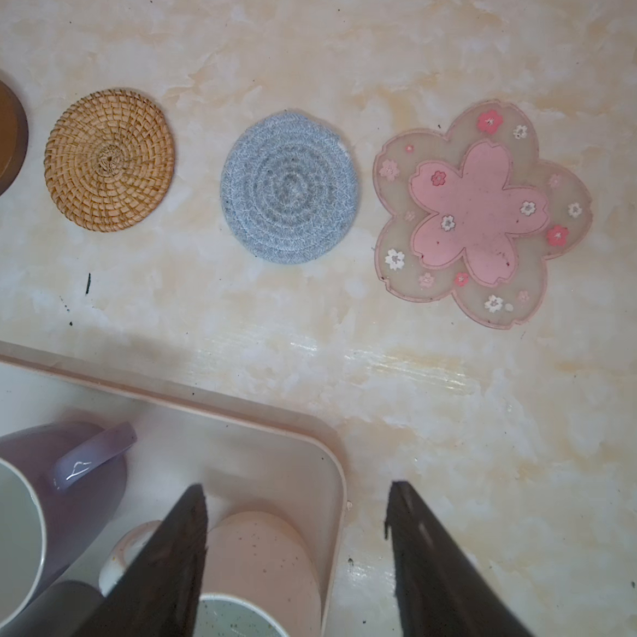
For the grey-blue coaster at (289, 176), is its width over 0.05m?
[A] Yes
[B] No
[A] Yes
How wide should I open the fingers to get around the pink flower coaster at (490, 210)?
[A] 0.140m
[B] 0.206m
[A] 0.140m
